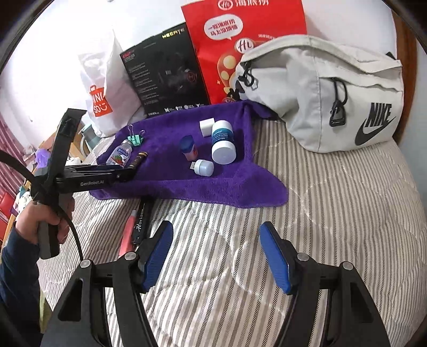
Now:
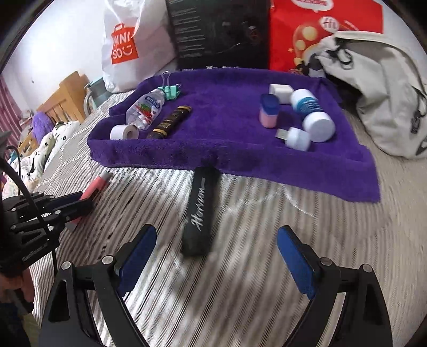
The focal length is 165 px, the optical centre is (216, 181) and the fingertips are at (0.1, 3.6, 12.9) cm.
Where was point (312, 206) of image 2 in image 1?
[212, 216]
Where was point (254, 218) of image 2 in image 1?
[173, 228]
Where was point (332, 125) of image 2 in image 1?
[234, 149]
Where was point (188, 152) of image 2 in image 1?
[133, 190]
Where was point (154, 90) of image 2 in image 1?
[124, 141]
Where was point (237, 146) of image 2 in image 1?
[155, 183]
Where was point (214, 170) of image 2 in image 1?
[151, 197]
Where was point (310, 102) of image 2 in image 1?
[217, 133]
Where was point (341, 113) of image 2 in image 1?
[247, 134]
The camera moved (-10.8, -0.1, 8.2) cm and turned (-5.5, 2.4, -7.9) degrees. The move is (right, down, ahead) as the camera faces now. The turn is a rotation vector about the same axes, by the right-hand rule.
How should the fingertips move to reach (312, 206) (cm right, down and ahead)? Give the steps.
Same point in image 1: (212, 216)
Lens distortion: too large to triangulate
Depth ≈ 12.8 cm
Right of the camera ≈ 8.5 cm
Down from the camera ≈ 2.2 cm
Offset = (right, down, depth) - fingertips = (8.5, 2.2, 12.8) - (0.1, 3.6, 12.9) = (8.4, -1.4, -0.1) cm
Between the fingers? no
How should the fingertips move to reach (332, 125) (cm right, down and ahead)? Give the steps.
Same point in image 1: (234, 149)
Lens distortion: too large to triangulate
Depth ≈ 14.1 cm
Right of the camera ≈ 12.8 cm
Down from the camera ≈ -6.2 cm
Offset = (right, down, depth) - fingertips = (12.8, -6.2, 14.1) - (0.1, 3.6, 12.9) = (12.7, -9.8, 1.2) cm
Between the fingers? no
